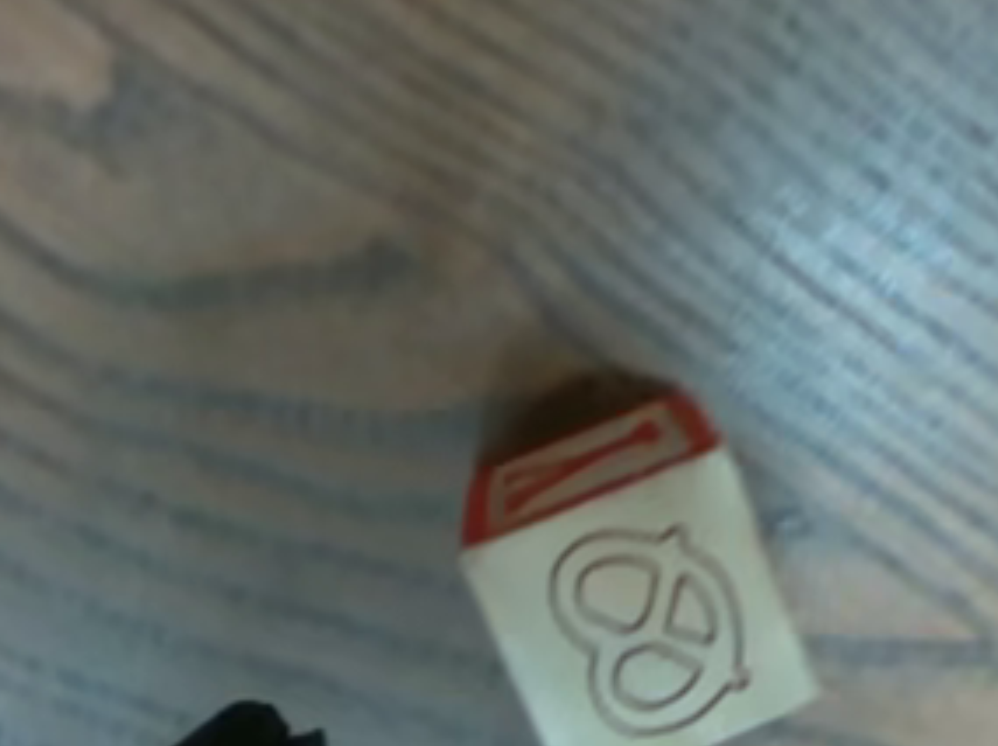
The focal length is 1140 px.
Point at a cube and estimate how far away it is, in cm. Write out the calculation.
Location: (611, 548)
Endpoints: (498, 647), (757, 541)
Size in the image = √((757 − 498)² + (647 − 541)²) = 280 px
Actual size ≈ 2.9 cm
Distance = focal length × actual size / size in the image = 1140 × 2.9 / 280 = 11.8 cm
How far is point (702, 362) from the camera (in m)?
0.145
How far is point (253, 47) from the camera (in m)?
0.133
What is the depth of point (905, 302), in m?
0.146
